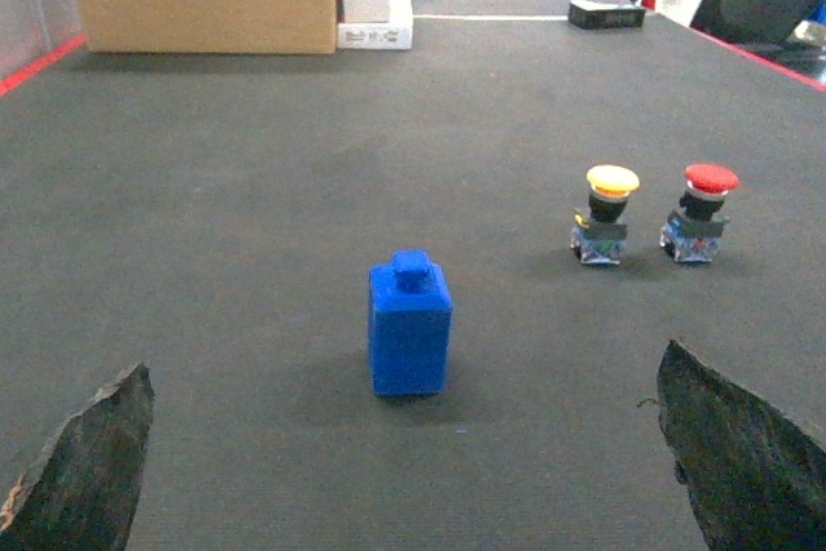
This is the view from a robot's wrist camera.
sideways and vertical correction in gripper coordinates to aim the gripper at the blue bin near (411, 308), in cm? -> right: 2.9; down: 14.4
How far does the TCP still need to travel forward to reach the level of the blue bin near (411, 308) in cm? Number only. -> 21.7
